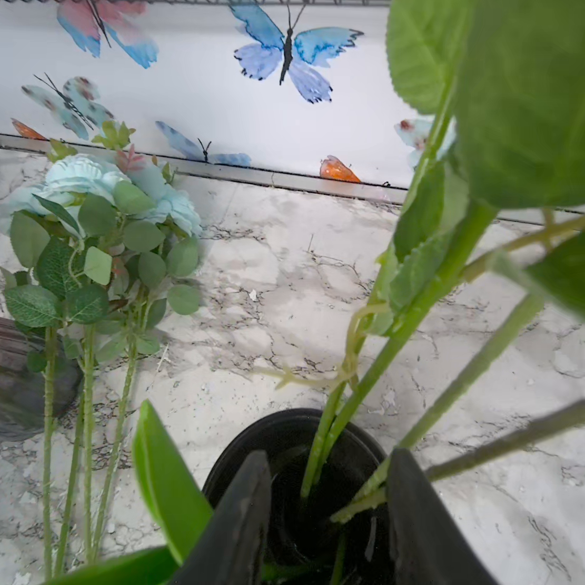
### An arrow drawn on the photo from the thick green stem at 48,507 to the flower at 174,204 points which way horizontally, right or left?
right

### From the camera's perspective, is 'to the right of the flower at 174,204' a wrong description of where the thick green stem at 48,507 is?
yes

